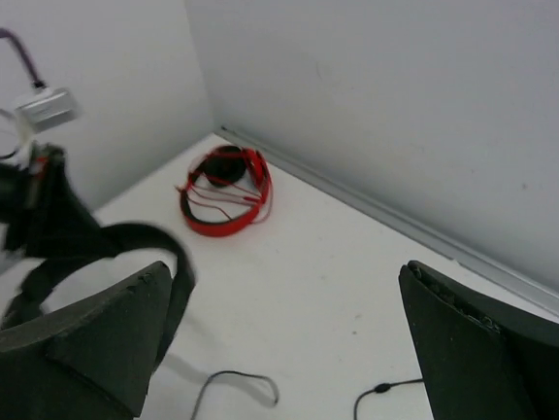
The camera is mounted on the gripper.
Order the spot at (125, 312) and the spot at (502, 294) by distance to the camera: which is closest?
the spot at (125, 312)
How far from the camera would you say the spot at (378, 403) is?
49.6 cm
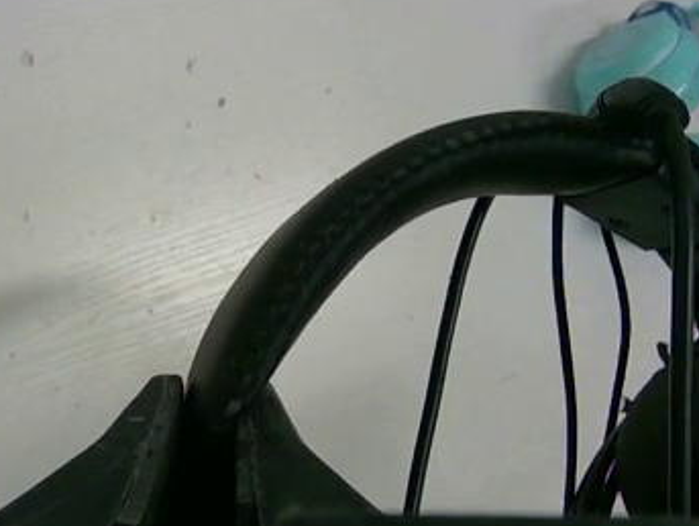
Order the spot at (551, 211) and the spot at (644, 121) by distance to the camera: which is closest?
the spot at (644, 121)
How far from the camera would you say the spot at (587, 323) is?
57.0 cm
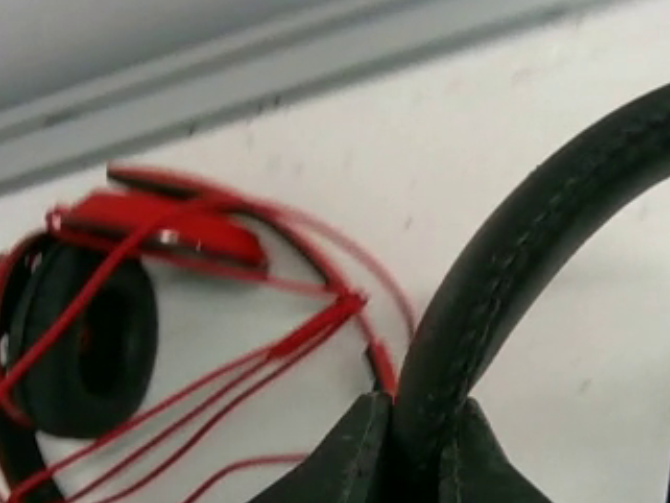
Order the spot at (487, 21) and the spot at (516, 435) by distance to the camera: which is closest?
the spot at (516, 435)
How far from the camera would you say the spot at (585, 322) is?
34.5 cm
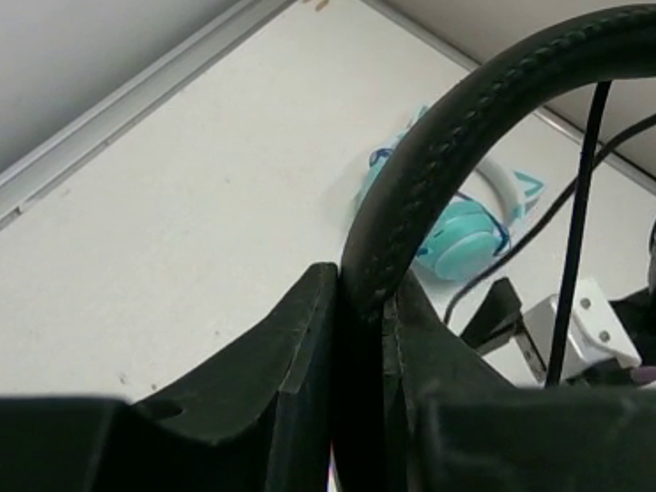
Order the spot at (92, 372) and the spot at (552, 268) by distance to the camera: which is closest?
the spot at (92, 372)
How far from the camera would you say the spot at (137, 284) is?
65.6 cm
